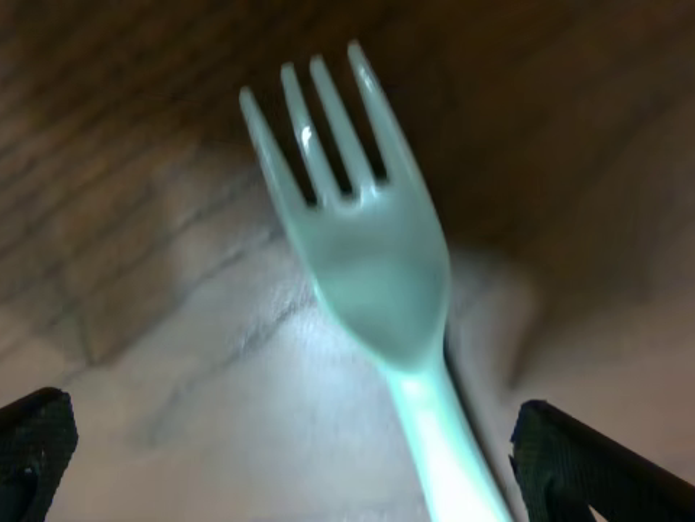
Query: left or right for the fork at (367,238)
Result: right
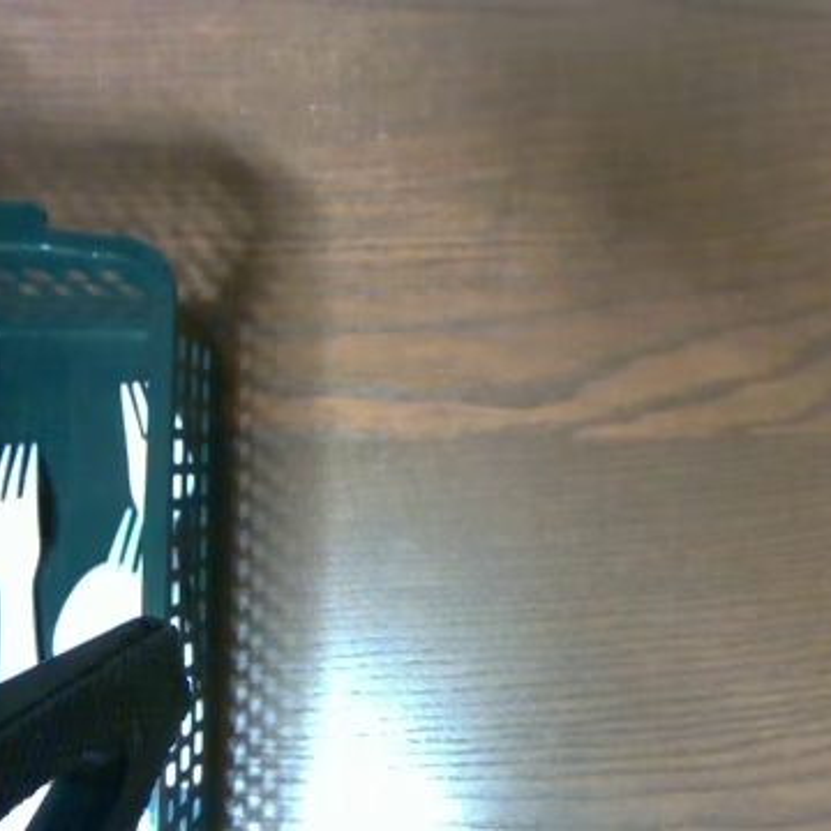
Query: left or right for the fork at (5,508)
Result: left
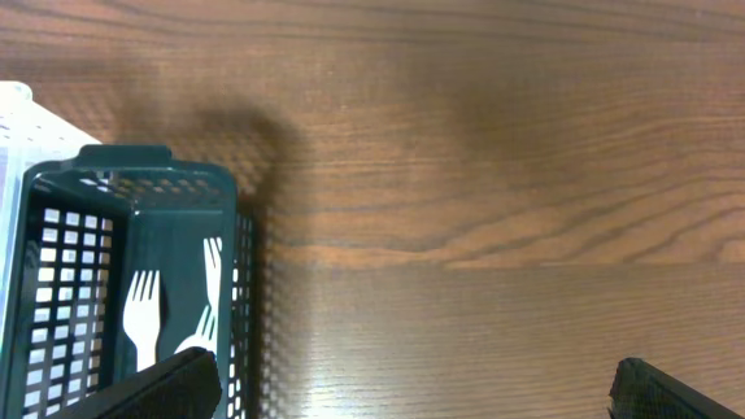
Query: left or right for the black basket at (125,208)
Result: left
